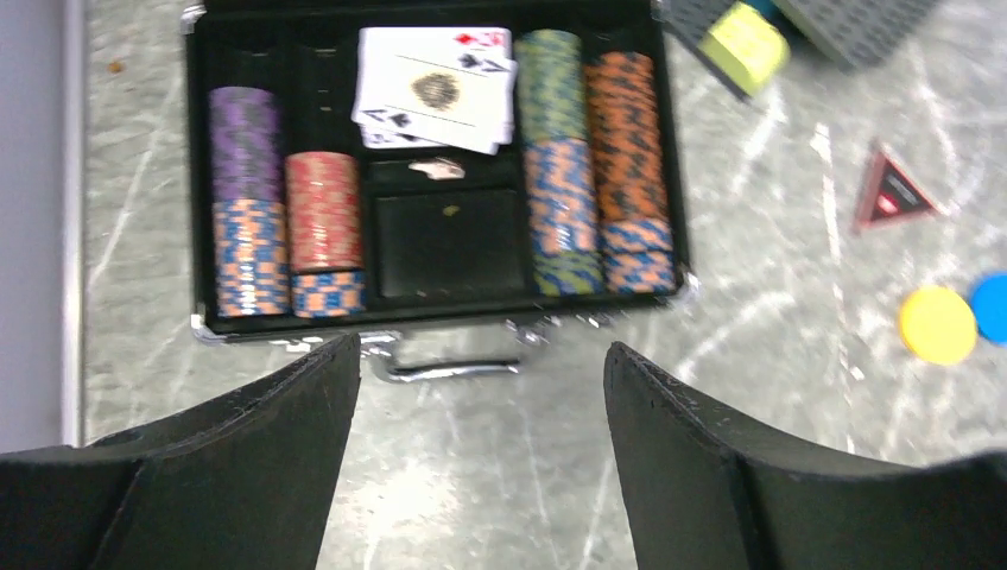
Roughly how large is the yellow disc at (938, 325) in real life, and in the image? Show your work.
True size ≈ 5.5 cm
Opposite edges: (909, 296), (967, 354)
Apparent size = √((967 - 909)² + (354 - 296)²) = 82 px
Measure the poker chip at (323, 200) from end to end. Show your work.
True size ≈ 6.8 cm
Opposite edges: (321, 152), (327, 270)
Apparent size = √((327 - 321)² + (270 - 152)²) = 118 px
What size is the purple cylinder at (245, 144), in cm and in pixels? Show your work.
True size ≈ 6.6 cm
Opposite edges: (243, 87), (248, 199)
Apparent size = √((248 - 243)² + (199 - 87)²) = 112 px
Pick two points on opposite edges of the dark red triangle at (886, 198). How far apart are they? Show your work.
True size ≈ 5.3 cm
Opposite edges: (856, 228), (908, 178)
Apparent size = √((908 - 856)² + (228 - 178)²) = 72 px
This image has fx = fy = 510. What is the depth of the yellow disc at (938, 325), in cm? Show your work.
Depth = focal length · true size / apparent size = 510 · 5.5 / 82 = 34.2 cm
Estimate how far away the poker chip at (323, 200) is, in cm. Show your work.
Depth = focal length · true size / apparent size = 510 · 6.8 / 118 = 29.4 cm
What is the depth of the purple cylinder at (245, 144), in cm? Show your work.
Depth = focal length · true size / apparent size = 510 · 6.6 / 112 = 30.1 cm
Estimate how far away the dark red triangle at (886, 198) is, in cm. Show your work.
Depth = focal length · true size / apparent size = 510 · 5.3 / 72 = 37.5 cm
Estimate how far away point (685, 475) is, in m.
0.082
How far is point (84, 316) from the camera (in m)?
0.330
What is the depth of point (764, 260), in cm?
35.2
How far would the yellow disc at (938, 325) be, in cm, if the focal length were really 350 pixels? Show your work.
Depth = focal length · true size / apparent size = 350 · 5.5 / 82 = 23.5 cm
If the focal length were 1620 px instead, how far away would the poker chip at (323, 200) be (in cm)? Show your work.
Depth = focal length · true size / apparent size = 1620 · 6.8 / 118 = 93.4 cm
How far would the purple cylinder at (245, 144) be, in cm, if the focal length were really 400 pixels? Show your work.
Depth = focal length · true size / apparent size = 400 · 6.6 / 112 = 23.6 cm
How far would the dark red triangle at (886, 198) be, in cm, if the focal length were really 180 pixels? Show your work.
Depth = focal length · true size / apparent size = 180 · 5.3 / 72 = 13.2 cm
